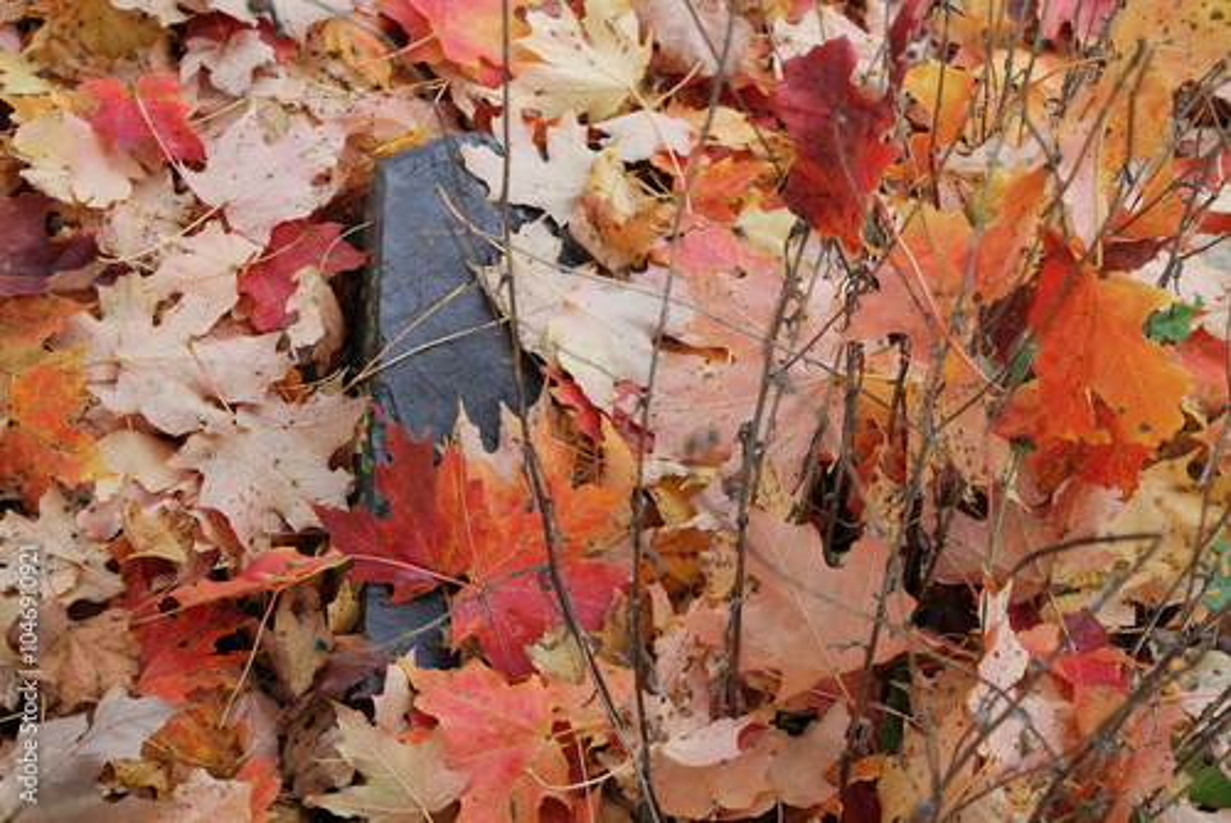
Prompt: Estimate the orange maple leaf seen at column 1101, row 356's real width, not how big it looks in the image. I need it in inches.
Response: 3.5 inches

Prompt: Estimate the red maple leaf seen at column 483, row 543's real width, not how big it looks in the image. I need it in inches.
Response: 6.0 inches

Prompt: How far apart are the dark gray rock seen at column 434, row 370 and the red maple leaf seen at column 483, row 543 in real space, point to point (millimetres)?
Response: 131 millimetres

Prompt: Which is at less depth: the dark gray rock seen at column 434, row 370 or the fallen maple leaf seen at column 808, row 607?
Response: the fallen maple leaf

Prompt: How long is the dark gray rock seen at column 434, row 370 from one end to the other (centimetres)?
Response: 28.4 centimetres

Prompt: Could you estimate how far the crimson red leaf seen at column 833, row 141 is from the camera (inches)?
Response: 25.0 inches

